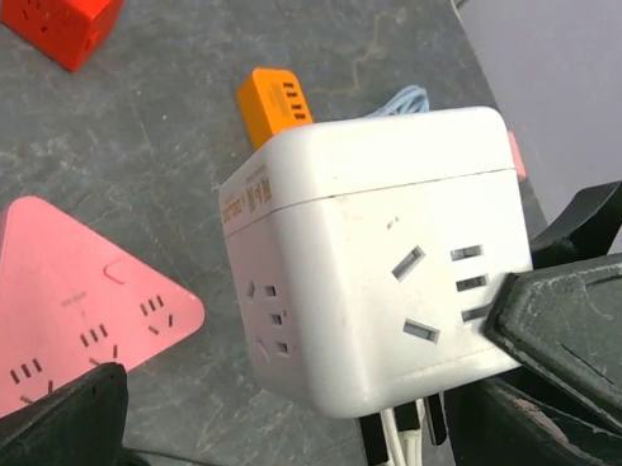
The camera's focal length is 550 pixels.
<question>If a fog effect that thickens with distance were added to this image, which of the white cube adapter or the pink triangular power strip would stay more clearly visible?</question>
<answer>the white cube adapter</answer>
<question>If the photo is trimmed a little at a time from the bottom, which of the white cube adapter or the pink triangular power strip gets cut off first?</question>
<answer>the pink triangular power strip</answer>
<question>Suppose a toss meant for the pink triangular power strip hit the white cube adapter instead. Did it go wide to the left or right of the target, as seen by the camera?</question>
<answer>right</answer>
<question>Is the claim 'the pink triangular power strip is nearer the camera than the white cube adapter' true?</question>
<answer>no</answer>
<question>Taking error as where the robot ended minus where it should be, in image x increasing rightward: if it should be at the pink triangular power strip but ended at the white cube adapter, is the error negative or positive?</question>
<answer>positive</answer>
